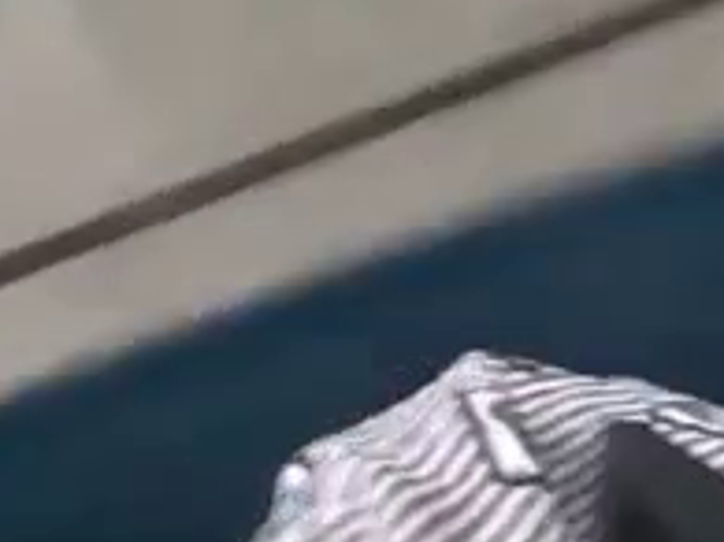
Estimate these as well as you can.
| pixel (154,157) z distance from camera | 84 inches |
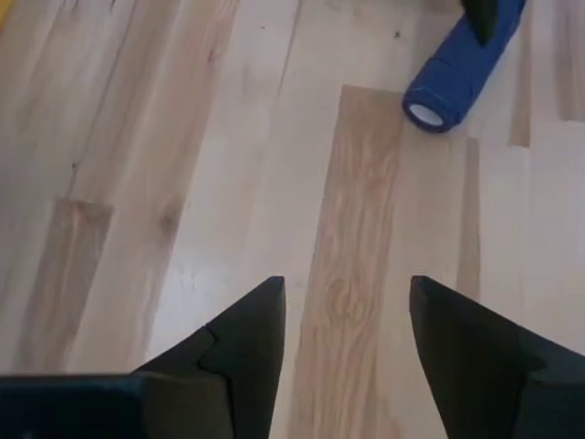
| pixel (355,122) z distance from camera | 11 inches |
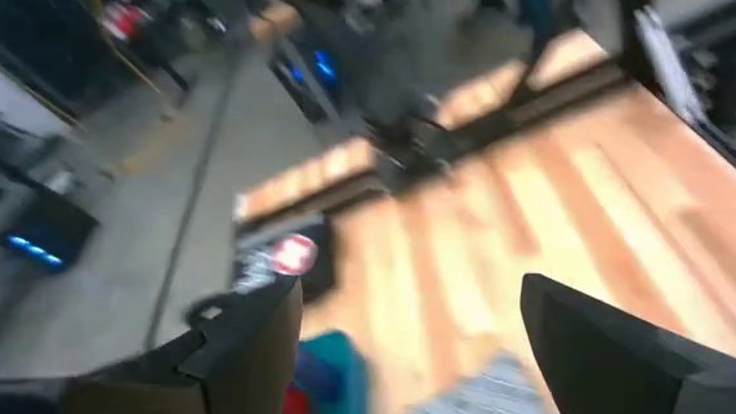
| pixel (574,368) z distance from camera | 3 inches |
